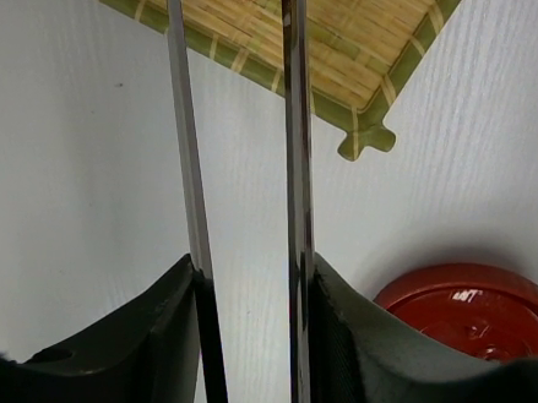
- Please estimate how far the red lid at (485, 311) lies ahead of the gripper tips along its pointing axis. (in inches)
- Roughly 1.6 inches ahead of the tips.
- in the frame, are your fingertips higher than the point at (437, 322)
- Yes.
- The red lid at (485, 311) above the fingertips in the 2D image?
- No.
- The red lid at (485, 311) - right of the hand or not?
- yes
